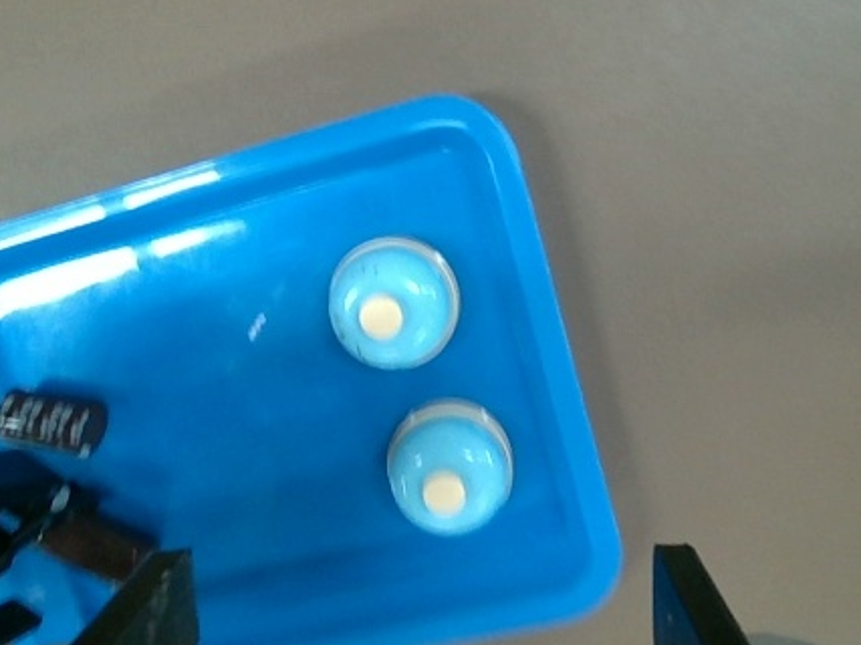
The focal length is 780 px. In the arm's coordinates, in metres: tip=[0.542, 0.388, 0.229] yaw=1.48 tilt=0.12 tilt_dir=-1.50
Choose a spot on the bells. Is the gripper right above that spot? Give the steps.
Bells: pixel (392, 301)
Going straight down, the gripper lands at: (505, 333)
Error right in the image ≈ -0.047 m
Error up in the image ≈ 0.023 m
Image right, in the arm's axes = (cos(yaw), sin(yaw)) = (cos(1.48), sin(1.48)) = (0.091, 0.996)
Image up, in the arm's axes = (-sin(yaw), cos(yaw)) = (-0.996, 0.091)
Move = error right × image right + error up × image up = -0.047 × (0.091, 0.996) + 0.023 × (-0.996, 0.091) = (-0.027, -0.045) m
New position = tip + move = (0.542, 0.388) + (-0.027, -0.045) = (0.515, 0.343) m
Distance to move = √((-0.027)² + (-0.045)²) = 0.052 m
Lined up (within 0.02 m)? 0.052 ≥ 0.02, so no
